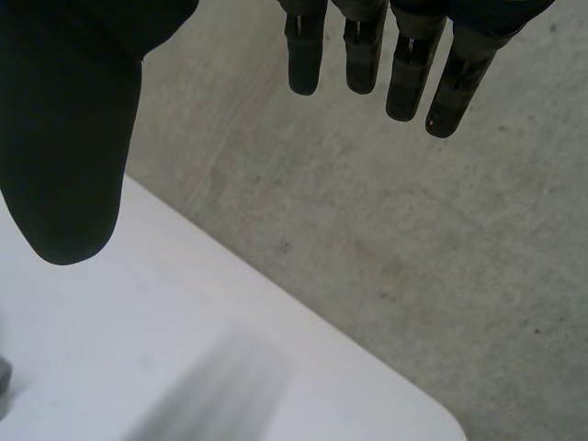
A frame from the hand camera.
Comparing the spot at x=288, y=413 and the spot at x=429, y=256, the smaller distance from the camera belongs to the spot at x=288, y=413.
In this image, the depth of the spot at x=374, y=268 is roughly 64.6 cm.
The actual distance between the spot at x=538, y=112 and the spot at x=288, y=413 is close to 56.0 cm.
The spot at x=322, y=137 and the spot at x=552, y=365 are 54.1 cm apart.
The distance from the spot at x=429, y=256 to the spot at x=254, y=349 is 33.4 cm.
Seen from the camera, the spot at x=254, y=349 lies at a depth of 48.8 cm.
The spot at x=538, y=112 is at a depth of 54.8 cm.
From the viewpoint of this photo, the spot at x=322, y=137 is 63.5 cm away.
